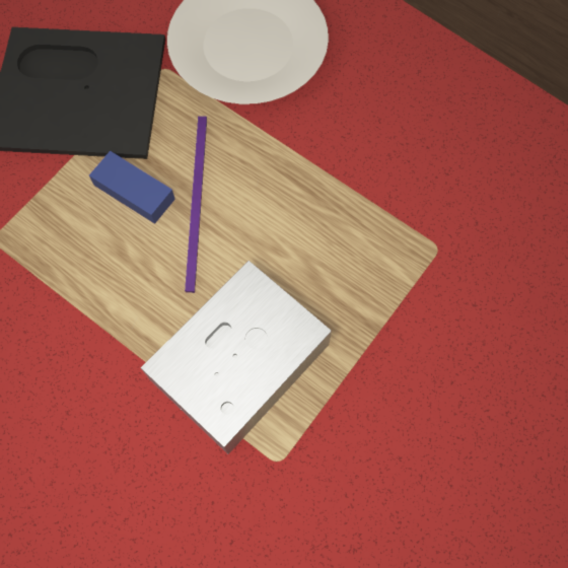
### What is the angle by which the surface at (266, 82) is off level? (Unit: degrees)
21

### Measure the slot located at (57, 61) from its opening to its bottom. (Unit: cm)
0.8

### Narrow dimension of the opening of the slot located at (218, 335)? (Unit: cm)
1.3

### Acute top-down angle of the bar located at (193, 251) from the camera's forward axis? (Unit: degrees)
2

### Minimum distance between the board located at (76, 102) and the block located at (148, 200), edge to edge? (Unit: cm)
0.5

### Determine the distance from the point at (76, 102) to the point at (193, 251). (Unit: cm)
23.3

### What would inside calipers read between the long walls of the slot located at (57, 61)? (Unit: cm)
4.8

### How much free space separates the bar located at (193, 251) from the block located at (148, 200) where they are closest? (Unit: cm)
1.9

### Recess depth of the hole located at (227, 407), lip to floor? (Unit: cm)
0.8

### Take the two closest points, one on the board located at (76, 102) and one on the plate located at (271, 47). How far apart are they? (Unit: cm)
1.1

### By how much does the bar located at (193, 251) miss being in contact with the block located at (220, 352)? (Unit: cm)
3.2

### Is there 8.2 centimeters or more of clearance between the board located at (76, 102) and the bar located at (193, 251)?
No.

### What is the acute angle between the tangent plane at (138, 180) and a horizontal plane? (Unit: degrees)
0

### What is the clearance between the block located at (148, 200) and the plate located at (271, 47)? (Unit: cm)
11.9

